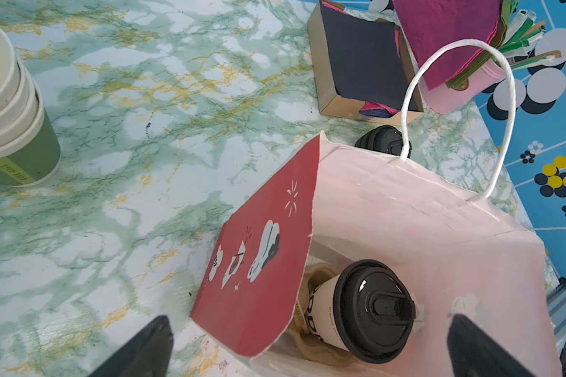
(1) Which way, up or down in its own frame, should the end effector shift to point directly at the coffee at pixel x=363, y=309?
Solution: down
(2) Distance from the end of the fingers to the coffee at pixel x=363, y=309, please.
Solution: 193 mm
